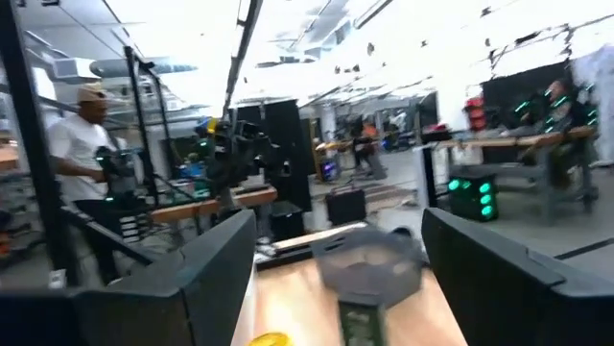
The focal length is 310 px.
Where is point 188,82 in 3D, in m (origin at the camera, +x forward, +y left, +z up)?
(4.989, 1.878, 1.448)

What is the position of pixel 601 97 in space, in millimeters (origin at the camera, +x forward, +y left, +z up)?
(3867, -3702, 935)

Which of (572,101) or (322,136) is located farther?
(322,136)

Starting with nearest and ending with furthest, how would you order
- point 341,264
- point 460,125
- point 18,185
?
1. point 341,264
2. point 460,125
3. point 18,185

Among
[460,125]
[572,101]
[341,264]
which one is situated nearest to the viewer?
[341,264]

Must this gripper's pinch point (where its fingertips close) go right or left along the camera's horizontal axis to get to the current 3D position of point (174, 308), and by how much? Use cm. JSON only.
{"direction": "left", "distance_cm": 3.4}

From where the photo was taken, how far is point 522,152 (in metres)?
3.272

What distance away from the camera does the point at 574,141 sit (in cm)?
321.6

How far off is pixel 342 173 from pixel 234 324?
523.4 centimetres

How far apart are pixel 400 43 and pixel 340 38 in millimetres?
1026

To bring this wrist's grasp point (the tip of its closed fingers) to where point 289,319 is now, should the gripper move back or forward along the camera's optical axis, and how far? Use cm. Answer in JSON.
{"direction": "forward", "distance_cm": 42.7}

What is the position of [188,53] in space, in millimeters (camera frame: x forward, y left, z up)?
(4983, 1878, 1911)

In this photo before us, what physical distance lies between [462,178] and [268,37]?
3780 mm

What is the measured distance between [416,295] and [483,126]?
3625 millimetres

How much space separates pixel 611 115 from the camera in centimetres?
386.0

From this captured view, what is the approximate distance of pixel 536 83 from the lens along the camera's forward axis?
3.682m

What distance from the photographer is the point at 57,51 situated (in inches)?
166.30

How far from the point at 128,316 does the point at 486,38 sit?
5.450 meters

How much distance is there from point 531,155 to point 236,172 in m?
3.640

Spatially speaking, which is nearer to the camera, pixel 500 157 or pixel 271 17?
pixel 500 157

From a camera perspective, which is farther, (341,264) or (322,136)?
(322,136)

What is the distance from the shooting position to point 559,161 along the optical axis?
10.667ft

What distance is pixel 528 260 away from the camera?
68 millimetres

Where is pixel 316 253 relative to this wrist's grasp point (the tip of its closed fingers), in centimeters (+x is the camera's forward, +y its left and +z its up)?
(52.0, -1.1, -14.4)

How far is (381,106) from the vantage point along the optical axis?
536.7cm

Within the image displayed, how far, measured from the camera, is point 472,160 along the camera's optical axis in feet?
11.963

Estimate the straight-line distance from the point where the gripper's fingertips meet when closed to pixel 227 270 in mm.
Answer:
42
